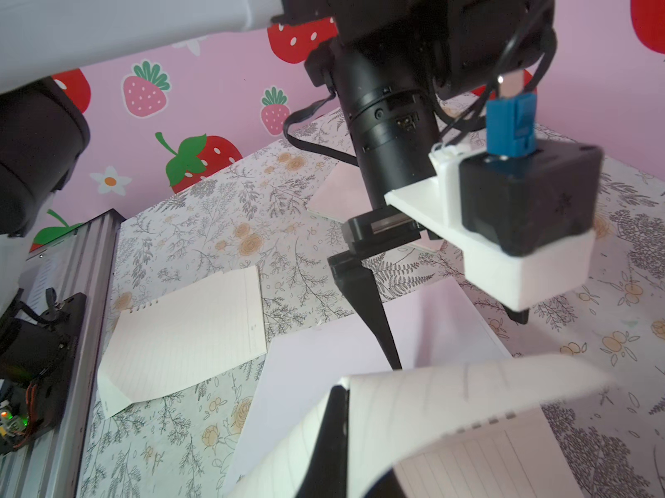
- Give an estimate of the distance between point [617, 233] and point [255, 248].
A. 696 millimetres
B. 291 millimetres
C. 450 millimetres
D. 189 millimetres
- C
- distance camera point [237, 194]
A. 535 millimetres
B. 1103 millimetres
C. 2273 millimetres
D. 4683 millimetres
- A
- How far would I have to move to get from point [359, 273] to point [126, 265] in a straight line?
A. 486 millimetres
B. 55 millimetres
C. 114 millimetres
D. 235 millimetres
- A
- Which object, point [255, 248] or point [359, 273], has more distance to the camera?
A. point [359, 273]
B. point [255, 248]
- B
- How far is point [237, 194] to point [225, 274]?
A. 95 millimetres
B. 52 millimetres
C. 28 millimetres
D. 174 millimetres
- D
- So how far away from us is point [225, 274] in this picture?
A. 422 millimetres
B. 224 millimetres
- A
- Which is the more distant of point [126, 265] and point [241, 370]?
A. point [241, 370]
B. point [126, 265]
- B
